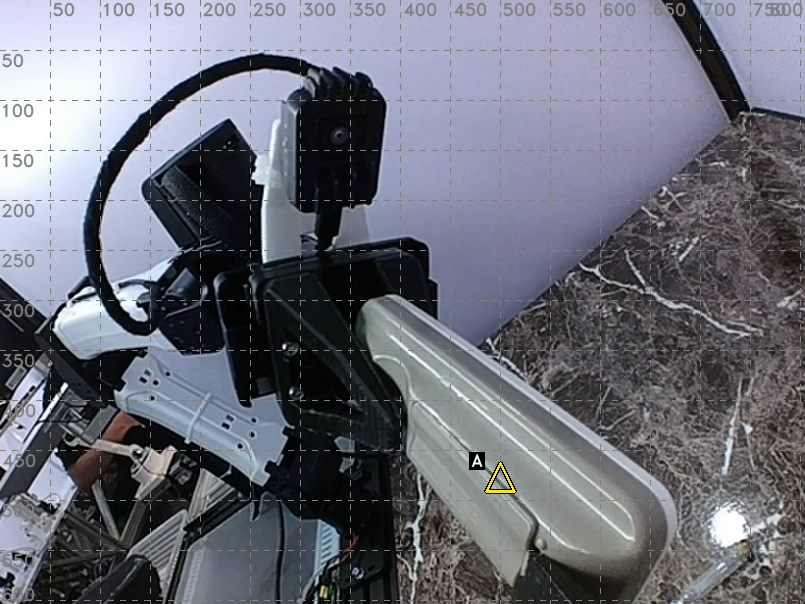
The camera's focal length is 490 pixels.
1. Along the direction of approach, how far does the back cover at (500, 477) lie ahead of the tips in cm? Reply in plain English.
The back cover at (500, 477): 1.9 centimetres.
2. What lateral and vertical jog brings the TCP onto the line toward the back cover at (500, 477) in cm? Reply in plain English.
Just 3.7 centimetres to the right and 1.4 centimetres up.
